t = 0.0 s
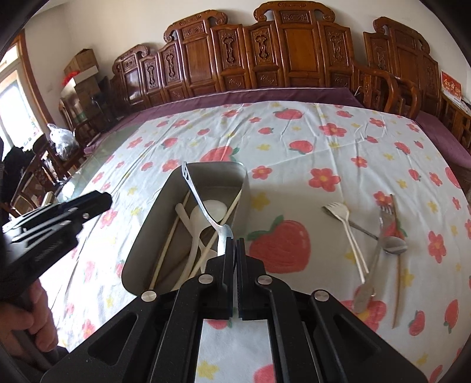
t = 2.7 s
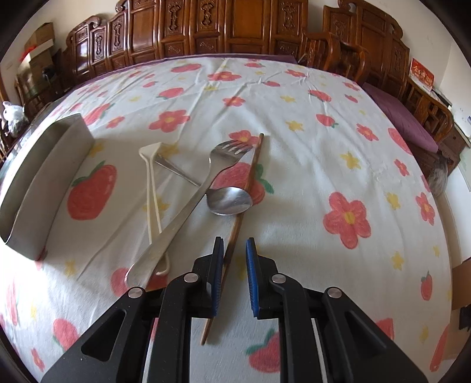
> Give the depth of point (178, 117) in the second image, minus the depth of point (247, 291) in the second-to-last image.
148 millimetres
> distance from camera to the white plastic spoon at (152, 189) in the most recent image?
About 157 millimetres
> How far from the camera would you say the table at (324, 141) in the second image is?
About 198 millimetres
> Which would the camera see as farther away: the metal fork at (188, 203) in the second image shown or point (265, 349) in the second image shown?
The metal fork at (188, 203) in the second image shown
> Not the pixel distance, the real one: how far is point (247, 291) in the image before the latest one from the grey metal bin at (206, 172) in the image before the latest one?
About 232 millimetres
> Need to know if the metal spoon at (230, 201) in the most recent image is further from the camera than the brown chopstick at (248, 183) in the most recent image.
No
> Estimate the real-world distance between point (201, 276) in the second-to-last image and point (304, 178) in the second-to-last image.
About 251 millimetres
